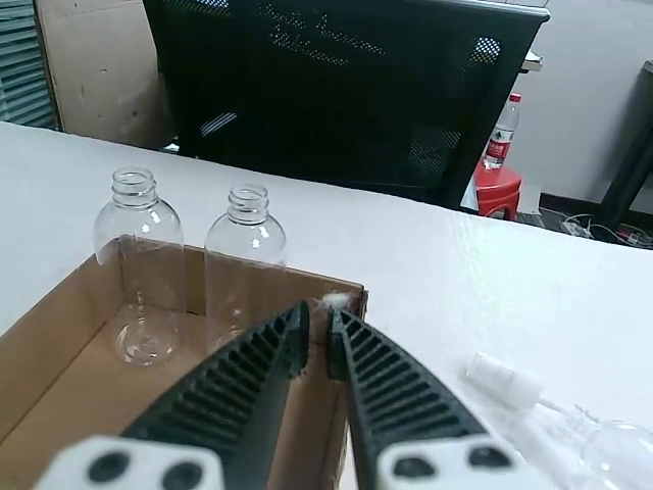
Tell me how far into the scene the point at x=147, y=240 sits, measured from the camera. 0.229 meters
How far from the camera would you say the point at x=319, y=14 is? 0.561 meters
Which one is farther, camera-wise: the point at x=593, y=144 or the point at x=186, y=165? the point at x=593, y=144
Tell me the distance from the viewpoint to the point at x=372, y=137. 0.667 meters
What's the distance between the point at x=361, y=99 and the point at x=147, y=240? 0.463 meters
